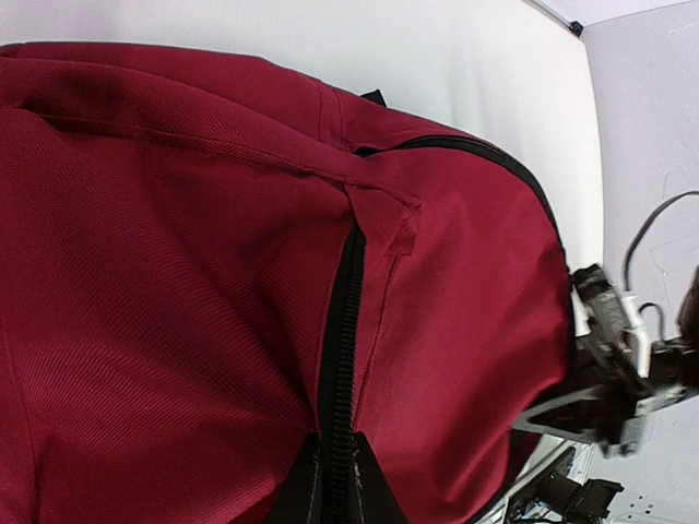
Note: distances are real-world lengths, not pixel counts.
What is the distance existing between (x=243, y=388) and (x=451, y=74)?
33.1cm

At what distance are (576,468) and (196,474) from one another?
745mm

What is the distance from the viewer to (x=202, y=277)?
135mm

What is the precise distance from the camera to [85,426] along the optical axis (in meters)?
0.106

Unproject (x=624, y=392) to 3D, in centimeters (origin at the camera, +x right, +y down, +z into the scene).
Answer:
(20.3, 9.8, 20.0)

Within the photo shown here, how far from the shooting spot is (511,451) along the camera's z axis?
0.787ft

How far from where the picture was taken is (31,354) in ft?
0.323

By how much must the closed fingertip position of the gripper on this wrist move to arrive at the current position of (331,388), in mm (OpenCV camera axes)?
(-3, -17, 0)

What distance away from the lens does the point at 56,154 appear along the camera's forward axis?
0.387 ft

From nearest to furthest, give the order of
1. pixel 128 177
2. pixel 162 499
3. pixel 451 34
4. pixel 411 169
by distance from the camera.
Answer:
pixel 162 499 → pixel 128 177 → pixel 411 169 → pixel 451 34

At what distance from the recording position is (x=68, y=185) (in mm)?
118

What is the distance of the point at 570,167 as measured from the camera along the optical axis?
0.450m

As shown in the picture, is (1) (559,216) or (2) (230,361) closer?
(2) (230,361)

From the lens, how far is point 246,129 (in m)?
0.155

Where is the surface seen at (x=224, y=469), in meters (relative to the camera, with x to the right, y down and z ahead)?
(-0.042, 0.077, 0.114)

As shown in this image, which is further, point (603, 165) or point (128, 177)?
point (603, 165)

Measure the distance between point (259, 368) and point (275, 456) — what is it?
3.3cm

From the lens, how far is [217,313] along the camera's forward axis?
0.429 ft

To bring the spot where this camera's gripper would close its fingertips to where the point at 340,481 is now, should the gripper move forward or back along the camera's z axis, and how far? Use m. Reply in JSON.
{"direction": "back", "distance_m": 0.022}

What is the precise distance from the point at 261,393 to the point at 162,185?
0.315ft

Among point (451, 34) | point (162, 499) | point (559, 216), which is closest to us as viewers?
point (162, 499)

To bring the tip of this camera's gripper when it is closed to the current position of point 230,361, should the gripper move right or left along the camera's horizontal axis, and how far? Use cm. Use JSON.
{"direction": "left", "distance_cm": 4.0}

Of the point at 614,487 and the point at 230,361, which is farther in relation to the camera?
the point at 614,487

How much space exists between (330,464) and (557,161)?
1.611 feet

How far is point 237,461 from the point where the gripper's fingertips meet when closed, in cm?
4.8

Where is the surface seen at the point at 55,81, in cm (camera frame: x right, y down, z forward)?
(-13.5, -8.2, 12.7)

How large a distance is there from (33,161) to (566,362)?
1.145 feet
